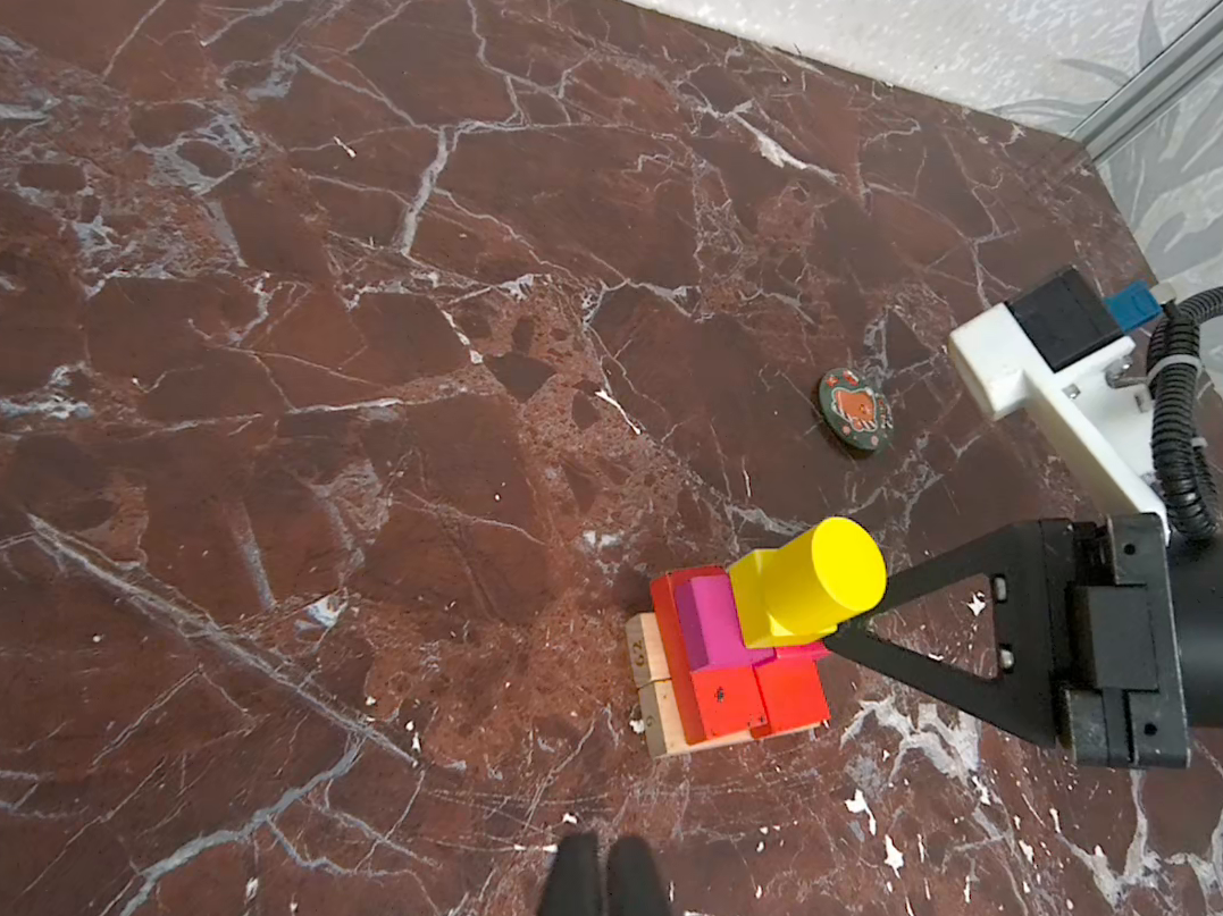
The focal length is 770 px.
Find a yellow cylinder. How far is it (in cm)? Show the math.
Location: (805, 583)
Endpoints: (738, 616), (880, 553)
Size in pixels = sqrt((880 - 738)^2 + (616 - 553)^2) = 155 px
Physical size ≈ 5.4 cm
Distance from the camera = focal length * physical size / size in pixels = 770 * 5.4 / 155 = 26.8 cm
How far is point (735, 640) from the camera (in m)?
0.28
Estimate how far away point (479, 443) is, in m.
0.32
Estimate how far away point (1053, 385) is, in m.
0.26
